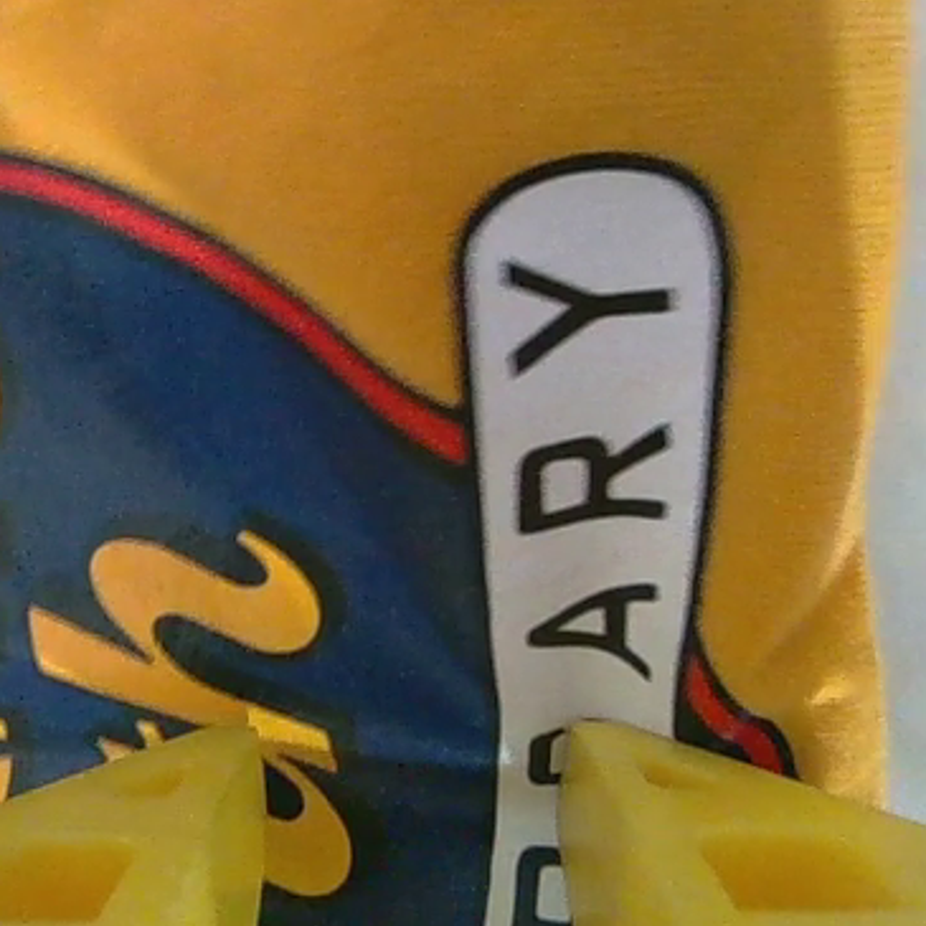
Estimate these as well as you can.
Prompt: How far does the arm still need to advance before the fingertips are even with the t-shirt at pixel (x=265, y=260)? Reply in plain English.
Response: Approx. 0.022 metres.

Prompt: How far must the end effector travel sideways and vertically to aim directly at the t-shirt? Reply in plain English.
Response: Move the gripper 0.014 metres to the left and 0.043 metres up.

